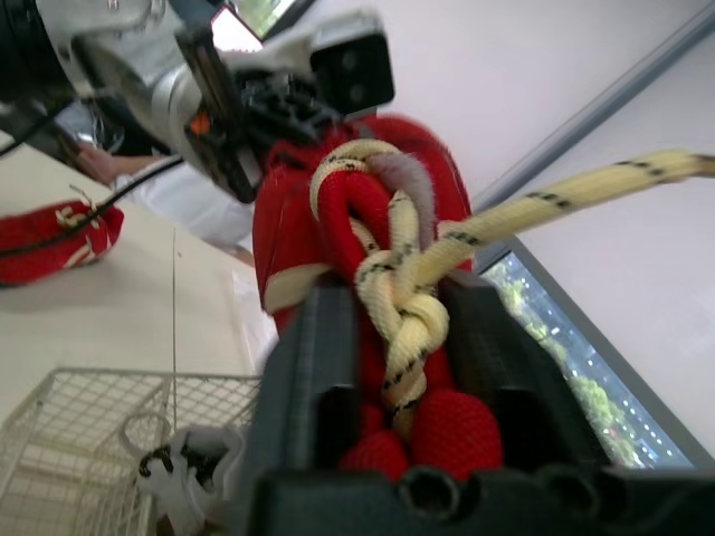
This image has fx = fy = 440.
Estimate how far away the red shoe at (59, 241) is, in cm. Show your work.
True size ≈ 6.9 cm
Edge pixels: (50, 206), (66, 268)
Size in the image = sqrt((66 - 50)^2 + (268 - 206)^2) = 64 px
Depth = focal length * true size / size in the image = 440 * 6.9 / 64 = 47.4 cm
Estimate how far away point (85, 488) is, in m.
0.345
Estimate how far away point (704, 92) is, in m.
0.816
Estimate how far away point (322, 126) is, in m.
0.157
